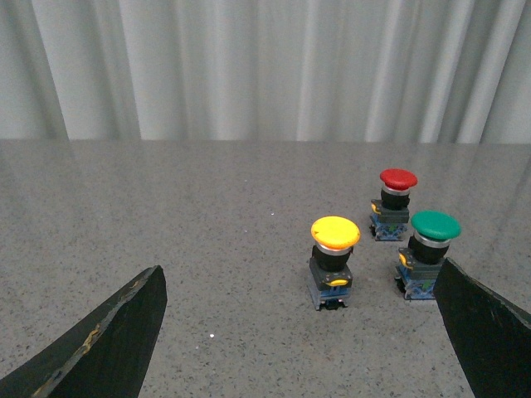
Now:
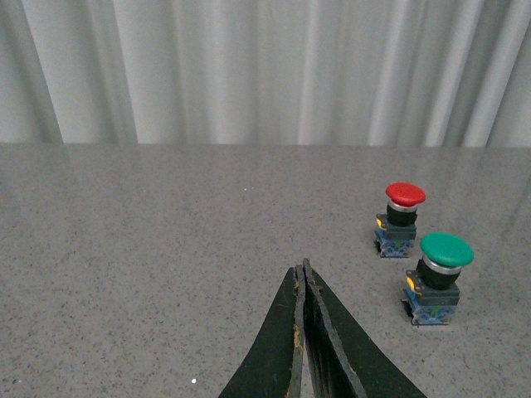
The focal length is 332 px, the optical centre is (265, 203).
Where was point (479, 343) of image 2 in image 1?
hidden
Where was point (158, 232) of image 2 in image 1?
[161, 218]
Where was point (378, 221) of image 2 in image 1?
[373, 206]
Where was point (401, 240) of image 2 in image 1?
[395, 223]
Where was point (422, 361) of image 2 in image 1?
[414, 330]
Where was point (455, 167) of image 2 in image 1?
[450, 161]
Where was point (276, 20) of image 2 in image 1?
[276, 20]
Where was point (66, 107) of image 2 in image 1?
[72, 104]
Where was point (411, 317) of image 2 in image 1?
[403, 293]
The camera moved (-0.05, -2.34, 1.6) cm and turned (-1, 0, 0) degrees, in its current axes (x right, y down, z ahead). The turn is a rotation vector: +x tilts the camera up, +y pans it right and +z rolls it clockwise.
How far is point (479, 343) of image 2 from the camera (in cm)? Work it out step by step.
Match in image 1: hidden, so can't triangulate
Depth ≈ 26.9 cm
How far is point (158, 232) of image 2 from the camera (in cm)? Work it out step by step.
Match in image 1: (161, 218)
Lens distortion: small
Without the rotation = (161, 218) rotated by (1, 0, 0) degrees = (161, 212)
Parallax in y = 212 − 232 = -20 px
Pixels from centre = 212 − 203 = 9 px
Depth = (focal length × move down − pixels from centre × move ahead) ÷ parallax = (332 × (-2.34) − 9 × 1.6) ÷ (-20) = (-776.88 − 14.4) ÷ (-20) = -791.28 ÷ (-20) = 39.6 cm
